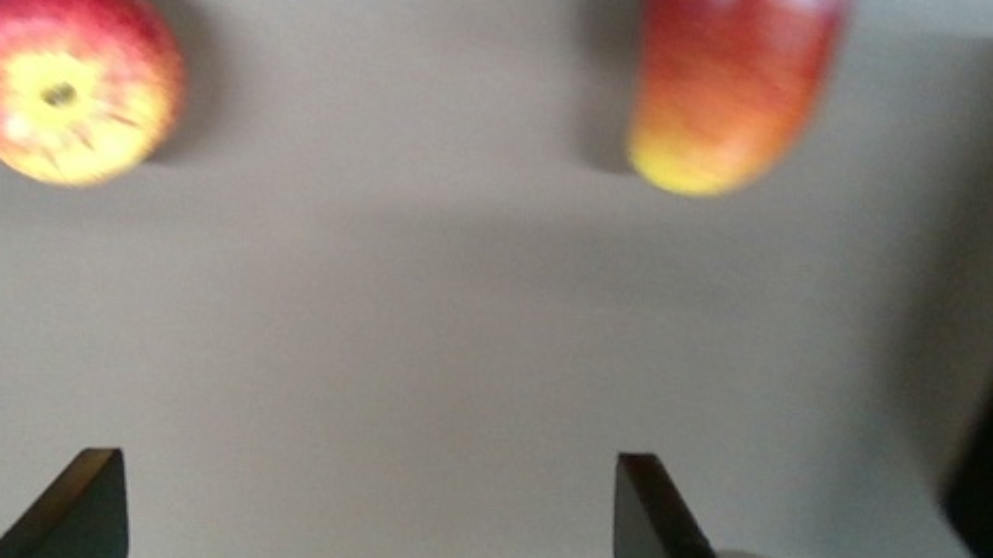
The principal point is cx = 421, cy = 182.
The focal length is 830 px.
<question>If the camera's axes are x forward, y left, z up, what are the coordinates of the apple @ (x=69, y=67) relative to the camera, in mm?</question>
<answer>(267, 114, 37)</answer>
